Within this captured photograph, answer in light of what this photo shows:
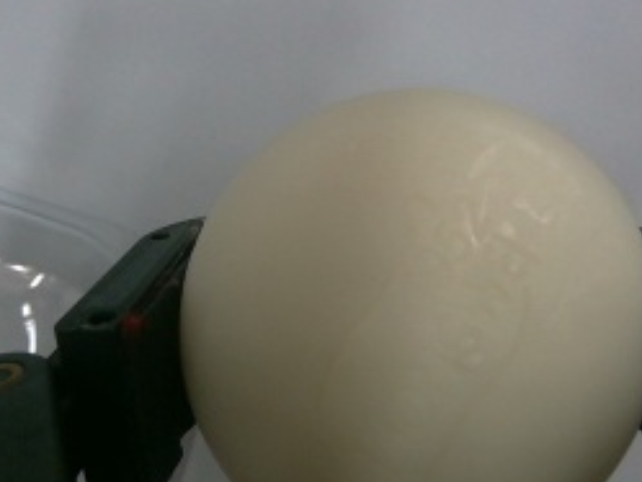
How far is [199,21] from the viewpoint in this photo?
12.8 cm

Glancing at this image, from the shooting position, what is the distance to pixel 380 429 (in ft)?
0.211

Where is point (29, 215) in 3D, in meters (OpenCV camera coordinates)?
(-0.067, -0.006, 0.132)

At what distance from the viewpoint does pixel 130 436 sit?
0.070m

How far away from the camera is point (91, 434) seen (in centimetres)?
7.0

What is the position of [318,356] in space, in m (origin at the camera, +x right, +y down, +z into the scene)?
(0.000, 0.014, 0.067)

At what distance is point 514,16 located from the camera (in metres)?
0.120

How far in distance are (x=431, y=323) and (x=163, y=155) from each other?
0.281ft

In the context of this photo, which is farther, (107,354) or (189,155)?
(189,155)

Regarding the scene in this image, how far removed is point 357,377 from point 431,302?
0.012 metres

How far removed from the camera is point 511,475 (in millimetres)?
64

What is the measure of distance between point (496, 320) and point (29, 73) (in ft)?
0.397

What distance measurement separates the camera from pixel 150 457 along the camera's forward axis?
7.2 centimetres

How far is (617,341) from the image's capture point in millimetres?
68

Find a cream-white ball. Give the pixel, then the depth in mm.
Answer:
(421, 323), 65 mm

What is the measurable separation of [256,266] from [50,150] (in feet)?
0.278

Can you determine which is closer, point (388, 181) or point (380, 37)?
point (388, 181)

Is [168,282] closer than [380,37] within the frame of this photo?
Yes
